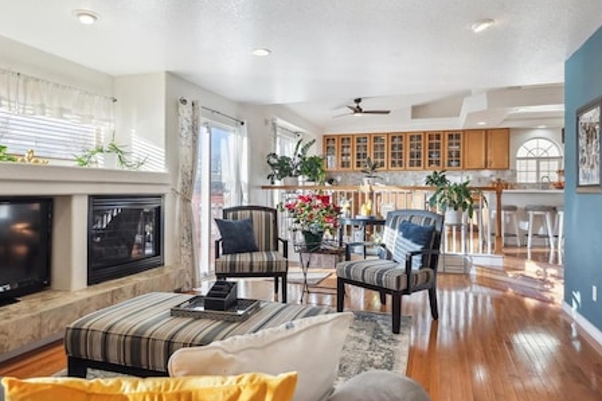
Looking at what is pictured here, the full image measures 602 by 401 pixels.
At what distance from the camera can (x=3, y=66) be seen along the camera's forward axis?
3.25m

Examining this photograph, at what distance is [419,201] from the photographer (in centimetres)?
634

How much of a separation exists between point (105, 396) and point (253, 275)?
324 centimetres

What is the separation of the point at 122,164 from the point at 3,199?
4.41ft

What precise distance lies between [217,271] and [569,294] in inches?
129

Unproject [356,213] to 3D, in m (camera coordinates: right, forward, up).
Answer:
(1.03, 7.72, -0.23)

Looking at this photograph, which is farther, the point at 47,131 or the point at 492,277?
the point at 492,277

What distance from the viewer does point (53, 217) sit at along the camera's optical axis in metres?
3.38

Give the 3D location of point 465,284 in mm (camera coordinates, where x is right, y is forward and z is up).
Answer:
(1910, 4878, -972)

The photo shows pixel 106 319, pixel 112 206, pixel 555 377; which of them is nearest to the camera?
pixel 106 319

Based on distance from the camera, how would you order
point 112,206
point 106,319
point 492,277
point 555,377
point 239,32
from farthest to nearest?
point 492,277, point 112,206, point 239,32, point 555,377, point 106,319

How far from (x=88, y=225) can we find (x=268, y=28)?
225cm

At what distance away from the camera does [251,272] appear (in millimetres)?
3913

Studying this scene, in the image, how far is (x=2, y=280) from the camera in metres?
2.91

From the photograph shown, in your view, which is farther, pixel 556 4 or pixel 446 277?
pixel 446 277

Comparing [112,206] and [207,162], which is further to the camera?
[207,162]

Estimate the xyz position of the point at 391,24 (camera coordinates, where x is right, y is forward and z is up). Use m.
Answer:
(0.68, 3.06, 1.32)

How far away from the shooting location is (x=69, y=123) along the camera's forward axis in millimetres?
3913

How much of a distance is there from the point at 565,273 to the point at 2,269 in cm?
479

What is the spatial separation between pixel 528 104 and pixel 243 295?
457 centimetres

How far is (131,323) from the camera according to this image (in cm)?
202

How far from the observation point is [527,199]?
7292 mm

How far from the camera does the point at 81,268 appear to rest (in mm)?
3411
